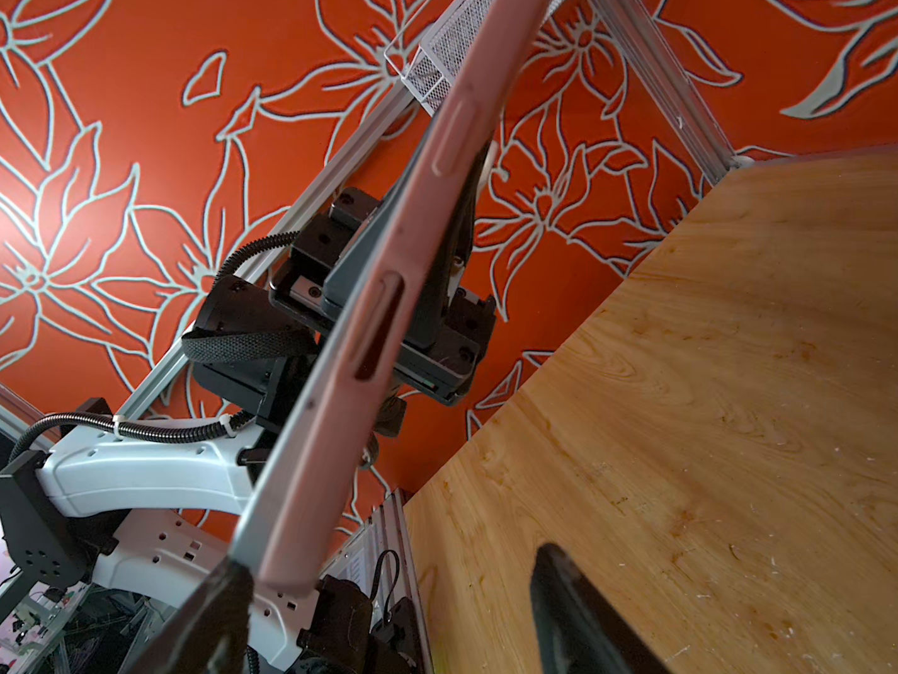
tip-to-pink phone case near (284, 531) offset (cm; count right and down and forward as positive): -1.9, -2.1, -0.9
